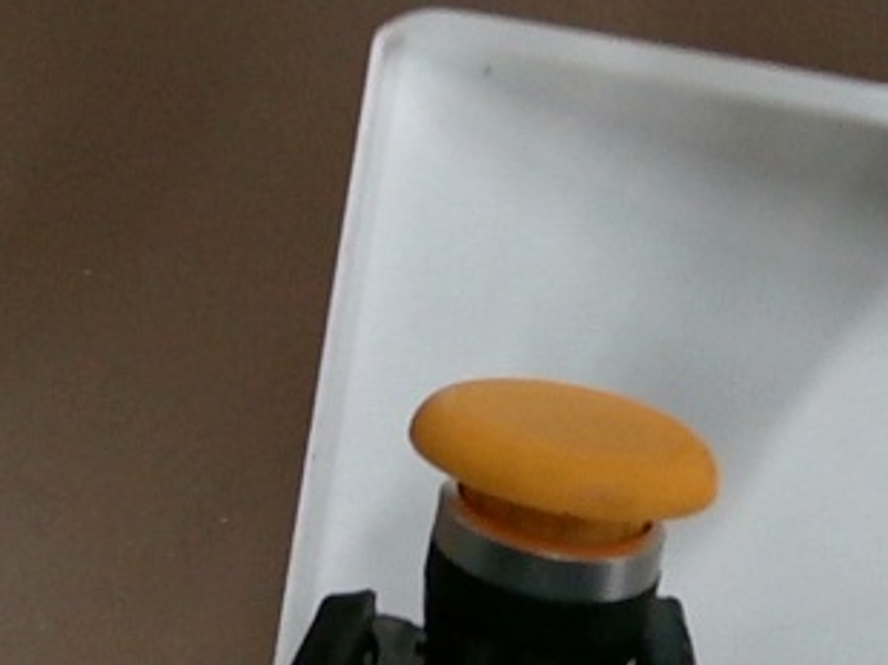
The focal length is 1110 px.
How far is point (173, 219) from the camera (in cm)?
40.9
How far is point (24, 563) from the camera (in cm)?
42.8
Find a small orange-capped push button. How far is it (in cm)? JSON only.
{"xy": [571, 465], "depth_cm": 13.0}
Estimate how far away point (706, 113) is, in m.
0.203
